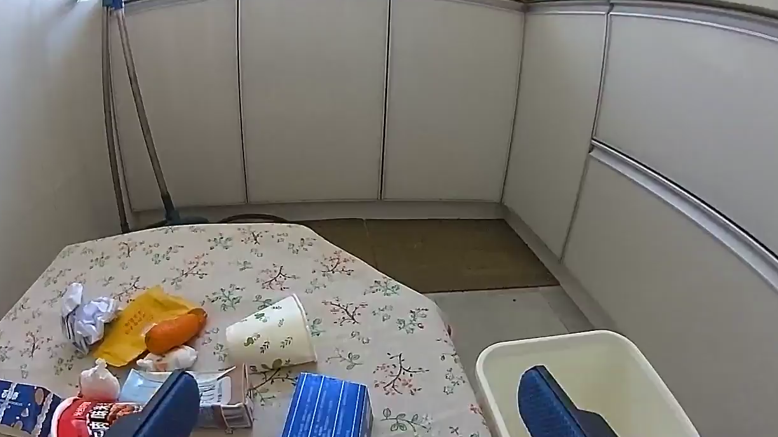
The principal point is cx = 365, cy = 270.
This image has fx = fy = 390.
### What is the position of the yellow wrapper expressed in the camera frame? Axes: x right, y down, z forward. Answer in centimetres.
(-25.7, 9.0, 36.1)

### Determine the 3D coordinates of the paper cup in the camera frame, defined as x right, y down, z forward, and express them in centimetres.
(-8.1, 7.0, 35.9)

